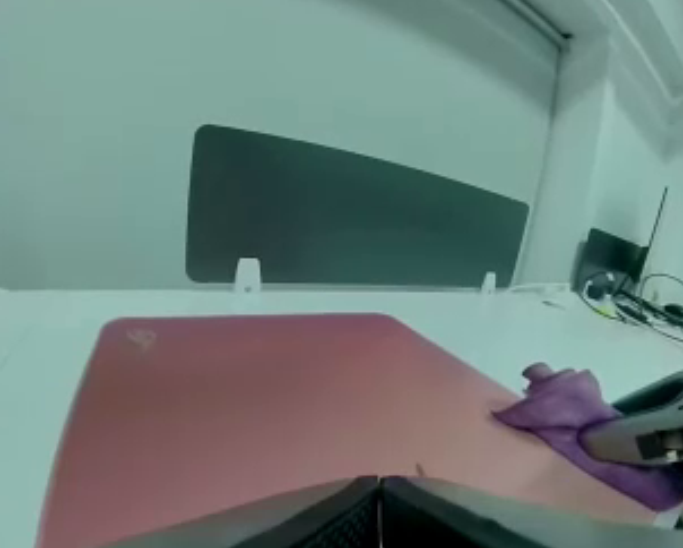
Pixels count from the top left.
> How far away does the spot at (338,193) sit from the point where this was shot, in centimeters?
59 centimeters
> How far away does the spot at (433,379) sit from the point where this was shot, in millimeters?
340 millimeters
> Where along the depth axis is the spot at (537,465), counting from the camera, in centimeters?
21 centimeters
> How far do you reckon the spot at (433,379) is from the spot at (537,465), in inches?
6 inches
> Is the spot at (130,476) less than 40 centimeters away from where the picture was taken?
Yep
